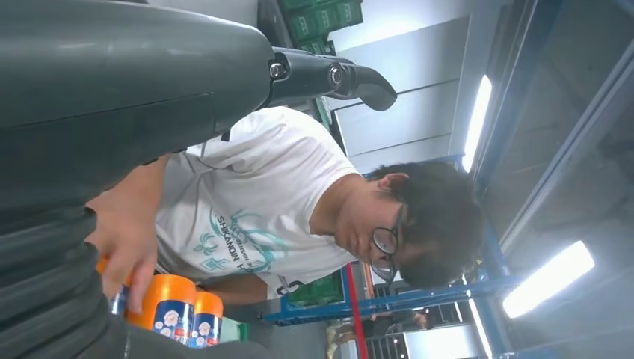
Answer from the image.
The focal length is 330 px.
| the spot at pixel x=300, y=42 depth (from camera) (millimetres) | 2432 |
